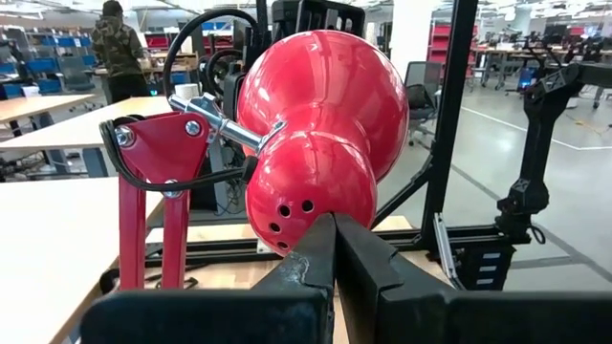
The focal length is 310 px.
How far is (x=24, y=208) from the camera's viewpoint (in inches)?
41.51

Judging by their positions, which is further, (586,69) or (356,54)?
(586,69)

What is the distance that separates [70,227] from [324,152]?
1094mm

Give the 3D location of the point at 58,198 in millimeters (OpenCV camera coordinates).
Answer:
(-919, 87, 1129)

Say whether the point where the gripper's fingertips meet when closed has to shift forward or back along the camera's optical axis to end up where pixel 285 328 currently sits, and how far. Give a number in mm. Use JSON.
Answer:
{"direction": "back", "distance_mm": 75}

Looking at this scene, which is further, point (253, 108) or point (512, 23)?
point (512, 23)

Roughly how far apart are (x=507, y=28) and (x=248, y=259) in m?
6.107

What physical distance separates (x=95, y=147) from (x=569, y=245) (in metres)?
3.178

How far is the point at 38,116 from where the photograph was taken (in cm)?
289.3

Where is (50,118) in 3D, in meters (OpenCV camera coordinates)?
(-2.476, -0.546, 2.942)

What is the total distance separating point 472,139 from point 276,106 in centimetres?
457.1

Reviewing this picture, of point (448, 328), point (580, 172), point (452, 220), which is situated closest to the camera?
point (448, 328)

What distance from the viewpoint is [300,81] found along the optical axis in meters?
0.165

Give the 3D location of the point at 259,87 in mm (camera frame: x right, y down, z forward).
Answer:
(-27, -49, 174)

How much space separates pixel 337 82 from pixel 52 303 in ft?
2.632

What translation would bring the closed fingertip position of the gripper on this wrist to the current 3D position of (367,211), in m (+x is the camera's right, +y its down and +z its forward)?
(0.015, -0.004, 0.018)

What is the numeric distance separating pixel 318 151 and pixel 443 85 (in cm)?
62.6

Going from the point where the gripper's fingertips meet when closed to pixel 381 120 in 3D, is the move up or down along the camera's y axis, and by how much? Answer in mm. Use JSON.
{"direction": "up", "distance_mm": 49}

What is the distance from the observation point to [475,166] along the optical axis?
338.3 centimetres

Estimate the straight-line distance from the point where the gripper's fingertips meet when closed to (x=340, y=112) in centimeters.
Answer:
7.3

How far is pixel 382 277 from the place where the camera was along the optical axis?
0.205 ft

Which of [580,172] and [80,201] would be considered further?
[580,172]

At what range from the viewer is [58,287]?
69.1 cm

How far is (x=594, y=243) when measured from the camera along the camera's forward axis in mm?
2097

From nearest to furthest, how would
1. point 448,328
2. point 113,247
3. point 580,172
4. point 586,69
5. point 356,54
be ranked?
point 448,328 < point 356,54 < point 586,69 < point 113,247 < point 580,172

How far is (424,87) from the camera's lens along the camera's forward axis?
13.619 feet

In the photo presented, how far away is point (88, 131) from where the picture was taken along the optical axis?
7.100 ft
